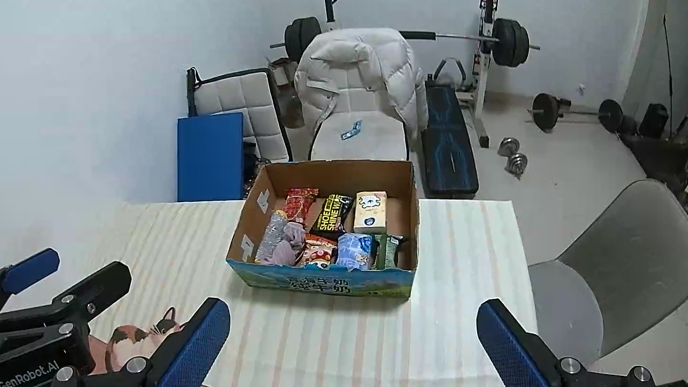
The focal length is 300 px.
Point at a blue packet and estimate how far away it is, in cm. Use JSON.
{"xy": [355, 252], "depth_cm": 54.3}
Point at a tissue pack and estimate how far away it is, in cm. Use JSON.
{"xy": [370, 211], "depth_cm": 59.4}
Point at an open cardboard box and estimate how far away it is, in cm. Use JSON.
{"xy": [415, 216], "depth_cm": 53.0}
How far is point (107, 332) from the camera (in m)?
0.520
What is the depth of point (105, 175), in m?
0.703
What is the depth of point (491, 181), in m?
1.606
